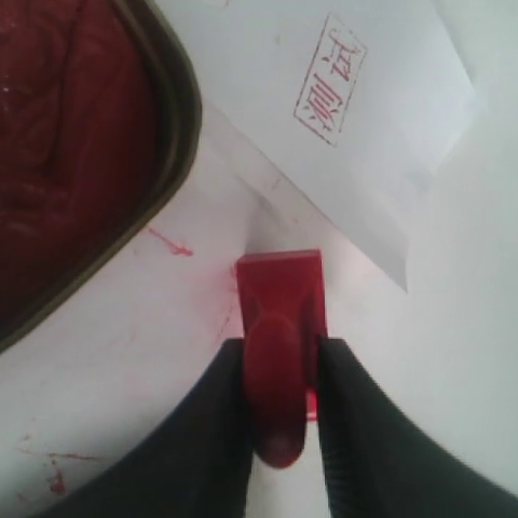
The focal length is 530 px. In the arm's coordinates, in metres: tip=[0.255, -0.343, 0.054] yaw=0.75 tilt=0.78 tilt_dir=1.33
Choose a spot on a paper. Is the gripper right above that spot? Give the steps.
Paper: at (365, 141)
Spot straight below the gripper: (218, 358)
Gap right in the picture ≈ 0.057 m
Gap up in the picture ≈ 0.066 m
Picture right, in the arm's axes = (cos(yaw), sin(yaw)) = (cos(0.75), sin(0.75)) = (0.732, 0.682)
Picture up, in the arm's axes = (-sin(yaw), cos(yaw)) = (-0.682, 0.732)
Move = gap right × picture right + gap up × picture up = 0.057 × (0.732, 0.682) + 0.066 × (-0.682, 0.732) = (-0.003, 0.087) m
New position = tip + move = (0.255, -0.343) + (-0.003, 0.087) = (0.252, -0.256) m
Distance to move = √((-0.003)² + 0.087²) = 0.087 m
Lined up (within 0.02 m)? 0.087 ≥ 0.02, so no
